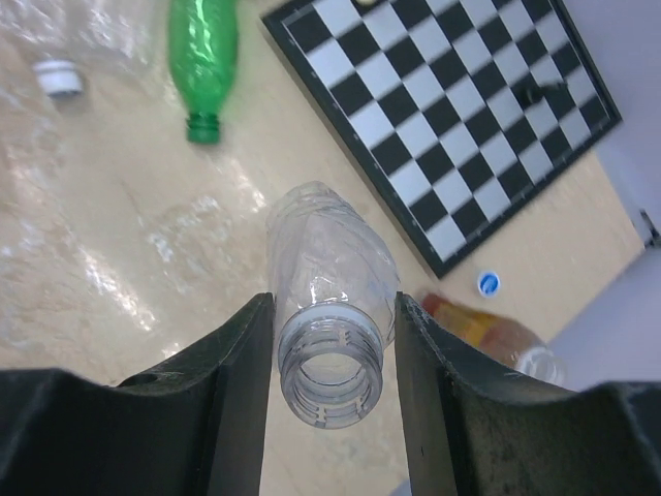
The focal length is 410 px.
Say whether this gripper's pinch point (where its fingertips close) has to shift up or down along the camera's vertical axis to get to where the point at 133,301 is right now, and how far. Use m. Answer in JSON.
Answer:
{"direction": "down", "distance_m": 0.026}

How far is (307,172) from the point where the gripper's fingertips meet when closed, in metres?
0.284

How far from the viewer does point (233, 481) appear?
87mm

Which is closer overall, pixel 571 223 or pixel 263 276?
pixel 263 276

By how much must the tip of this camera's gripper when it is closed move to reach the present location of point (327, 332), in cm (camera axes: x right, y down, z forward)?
(-0.2, 0.4, -3.6)

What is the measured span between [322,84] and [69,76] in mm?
216

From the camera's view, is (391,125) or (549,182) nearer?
(391,125)

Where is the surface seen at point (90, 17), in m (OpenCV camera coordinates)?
(-0.196, -0.187, 0.316)

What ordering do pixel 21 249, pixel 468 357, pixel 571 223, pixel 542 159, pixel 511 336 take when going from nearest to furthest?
pixel 468 357 → pixel 511 336 → pixel 21 249 → pixel 542 159 → pixel 571 223

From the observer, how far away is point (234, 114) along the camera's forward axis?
0.391 m

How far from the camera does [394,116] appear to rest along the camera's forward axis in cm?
41.1

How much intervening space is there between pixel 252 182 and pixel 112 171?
12.6 cm

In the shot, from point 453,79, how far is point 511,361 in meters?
0.293

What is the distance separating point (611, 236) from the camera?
521mm

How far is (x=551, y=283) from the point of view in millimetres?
500

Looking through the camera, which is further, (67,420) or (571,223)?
(571,223)

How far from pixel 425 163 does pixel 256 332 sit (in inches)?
13.89

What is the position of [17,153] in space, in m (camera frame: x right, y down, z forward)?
(-0.277, -0.087, 0.346)

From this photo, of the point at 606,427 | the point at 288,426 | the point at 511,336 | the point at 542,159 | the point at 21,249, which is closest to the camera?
the point at 606,427

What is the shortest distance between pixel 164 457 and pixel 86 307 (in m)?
0.371

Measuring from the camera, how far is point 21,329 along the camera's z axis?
13.96 inches

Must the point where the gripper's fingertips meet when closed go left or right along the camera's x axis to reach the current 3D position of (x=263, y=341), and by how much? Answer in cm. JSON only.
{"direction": "left", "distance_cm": 2.1}

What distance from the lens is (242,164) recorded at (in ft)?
1.298

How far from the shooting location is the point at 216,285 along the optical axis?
0.396 metres

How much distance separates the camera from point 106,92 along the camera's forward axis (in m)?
0.361

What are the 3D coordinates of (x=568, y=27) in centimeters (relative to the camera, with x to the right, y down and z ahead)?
(26.7, -26.3, 46.6)

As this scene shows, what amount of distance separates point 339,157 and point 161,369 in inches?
14.28
